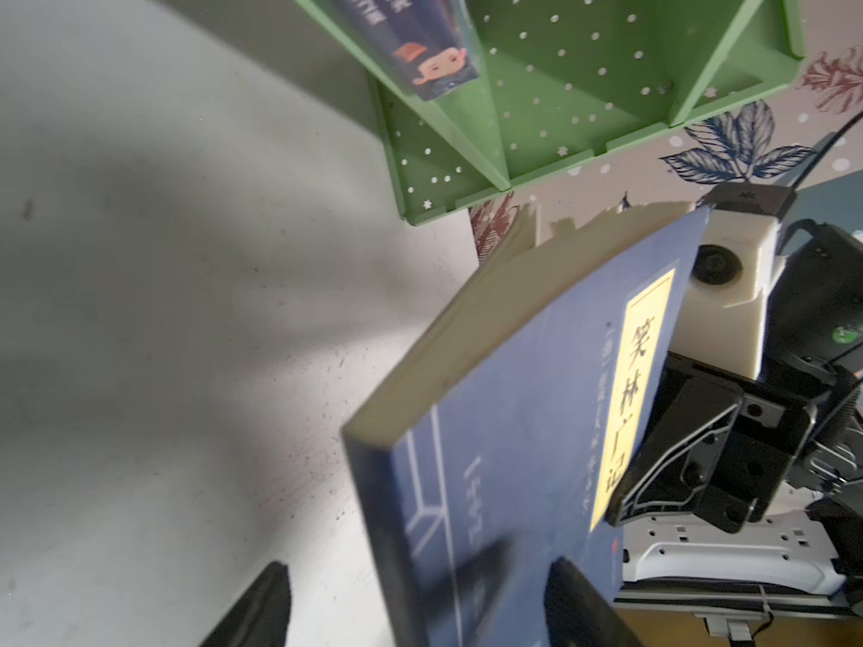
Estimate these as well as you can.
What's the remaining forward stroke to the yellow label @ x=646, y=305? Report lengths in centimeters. 4.0 cm ahead.
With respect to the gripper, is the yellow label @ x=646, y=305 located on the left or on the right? I'd say right.
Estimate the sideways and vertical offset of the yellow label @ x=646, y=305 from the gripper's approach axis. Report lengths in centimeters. Go 6.3 cm to the right and 4.8 cm up.
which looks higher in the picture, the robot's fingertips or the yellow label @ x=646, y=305 In the picture, the yellow label @ x=646, y=305 appears higher than the robot's fingertips.
